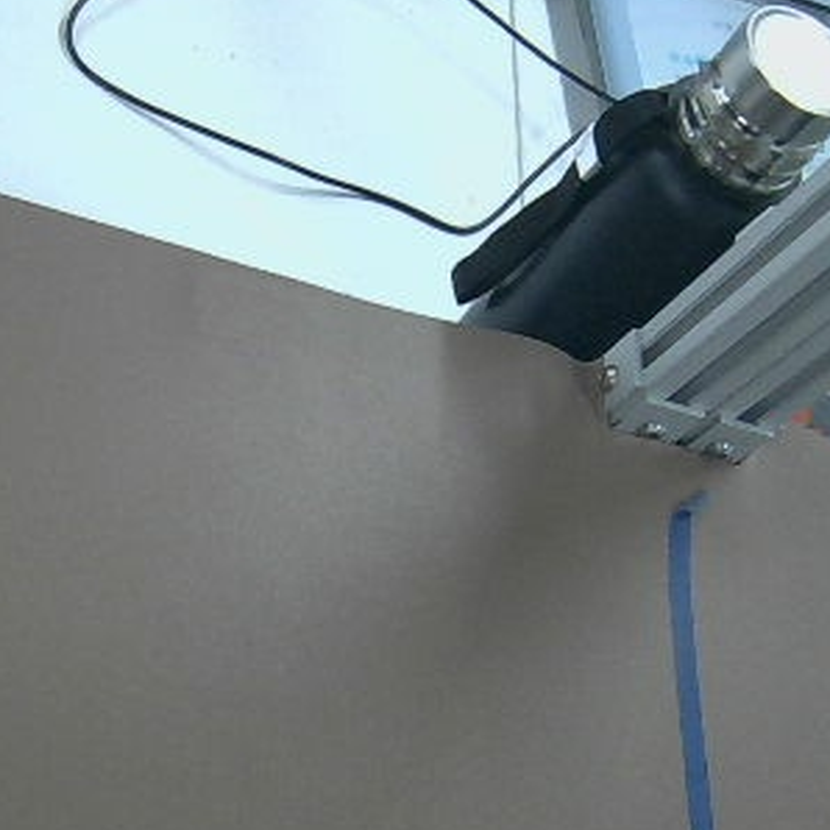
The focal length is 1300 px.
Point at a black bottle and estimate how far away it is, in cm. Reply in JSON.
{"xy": [683, 162], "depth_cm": 45.2}
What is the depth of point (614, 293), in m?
0.500
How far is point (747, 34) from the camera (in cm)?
42.8
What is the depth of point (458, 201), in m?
0.679
